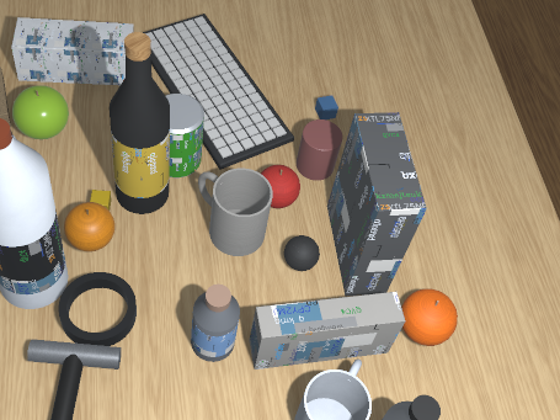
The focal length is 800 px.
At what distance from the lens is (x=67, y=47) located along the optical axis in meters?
1.195

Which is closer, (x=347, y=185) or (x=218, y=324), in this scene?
(x=218, y=324)

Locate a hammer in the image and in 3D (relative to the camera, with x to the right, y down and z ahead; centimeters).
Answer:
(67,392), at (-25.3, 21.6, 95.4)

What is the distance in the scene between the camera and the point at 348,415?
1002 millimetres

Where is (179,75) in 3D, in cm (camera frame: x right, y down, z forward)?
(-16.1, -21.4, 126.8)

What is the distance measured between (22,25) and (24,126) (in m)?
0.178

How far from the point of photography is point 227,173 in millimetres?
1070

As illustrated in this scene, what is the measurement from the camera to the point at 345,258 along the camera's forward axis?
1090 mm

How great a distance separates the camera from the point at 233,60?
1305 millimetres

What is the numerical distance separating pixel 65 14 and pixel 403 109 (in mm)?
589

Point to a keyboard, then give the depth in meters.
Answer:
[219,90], 1.261 meters

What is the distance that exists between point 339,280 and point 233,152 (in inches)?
9.96

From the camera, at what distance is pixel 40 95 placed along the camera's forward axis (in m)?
1.139

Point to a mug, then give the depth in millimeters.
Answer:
(238, 200), 1135 millimeters

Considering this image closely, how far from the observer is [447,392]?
1040 mm

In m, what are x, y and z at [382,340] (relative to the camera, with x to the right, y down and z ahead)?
(0.130, 0.165, 1.021)

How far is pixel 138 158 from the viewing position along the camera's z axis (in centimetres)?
102.8

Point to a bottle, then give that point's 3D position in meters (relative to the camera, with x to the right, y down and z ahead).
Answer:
[140,132], at (-0.172, -0.096, 0.985)

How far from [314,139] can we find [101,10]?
0.473 meters
